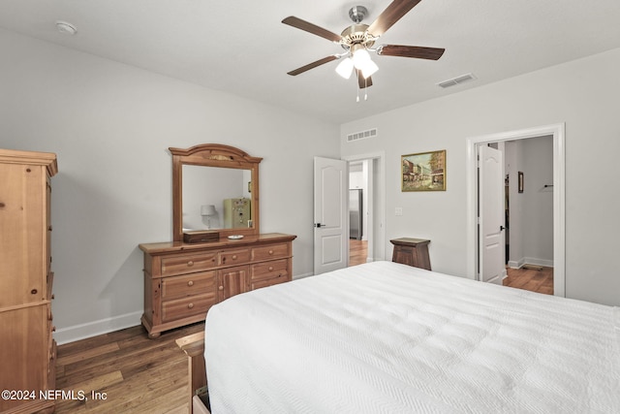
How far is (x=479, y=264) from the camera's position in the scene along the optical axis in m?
3.67

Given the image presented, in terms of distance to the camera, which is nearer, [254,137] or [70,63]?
[70,63]

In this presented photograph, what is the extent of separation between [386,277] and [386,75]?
2224mm

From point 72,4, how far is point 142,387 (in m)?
2.77

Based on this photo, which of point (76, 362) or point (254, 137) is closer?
point (76, 362)

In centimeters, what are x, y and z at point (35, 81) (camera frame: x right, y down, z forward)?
(-240, -109, 250)

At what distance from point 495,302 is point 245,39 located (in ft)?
8.87

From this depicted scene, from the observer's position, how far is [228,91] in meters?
3.68

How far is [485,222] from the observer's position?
3766mm

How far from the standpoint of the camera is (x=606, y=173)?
2705 mm

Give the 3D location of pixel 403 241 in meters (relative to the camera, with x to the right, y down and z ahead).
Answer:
(1.28, 0.48, 3.91)

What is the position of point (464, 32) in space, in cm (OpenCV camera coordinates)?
(128, -144, 237)

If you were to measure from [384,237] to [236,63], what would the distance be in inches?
124

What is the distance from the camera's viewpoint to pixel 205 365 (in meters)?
1.55

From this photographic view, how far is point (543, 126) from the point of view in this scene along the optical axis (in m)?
3.03

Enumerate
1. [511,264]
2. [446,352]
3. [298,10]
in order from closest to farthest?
[446,352]
[298,10]
[511,264]

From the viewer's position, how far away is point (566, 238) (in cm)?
292

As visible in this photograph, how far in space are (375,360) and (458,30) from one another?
101 inches

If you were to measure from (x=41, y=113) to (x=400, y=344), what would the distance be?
335cm

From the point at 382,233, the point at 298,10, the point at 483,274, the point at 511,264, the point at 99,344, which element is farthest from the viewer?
the point at 511,264

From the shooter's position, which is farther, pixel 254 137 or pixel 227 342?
pixel 254 137

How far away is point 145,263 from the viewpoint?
3.00 meters

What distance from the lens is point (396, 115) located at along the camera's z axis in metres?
4.31
